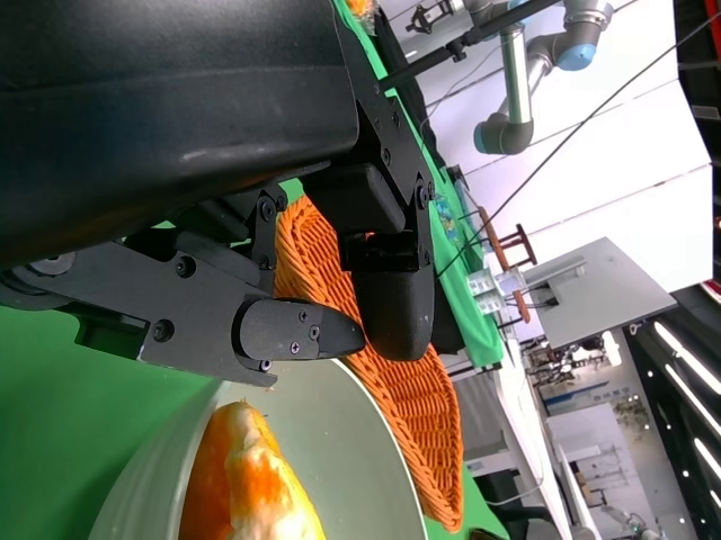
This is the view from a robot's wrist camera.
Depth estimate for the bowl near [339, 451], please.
29.9cm
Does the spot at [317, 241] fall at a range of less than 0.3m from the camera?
No
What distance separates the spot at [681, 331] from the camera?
485.7cm
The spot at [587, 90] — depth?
170.9cm
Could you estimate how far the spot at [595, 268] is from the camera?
143.3cm
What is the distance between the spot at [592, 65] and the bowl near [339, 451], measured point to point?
186.5cm
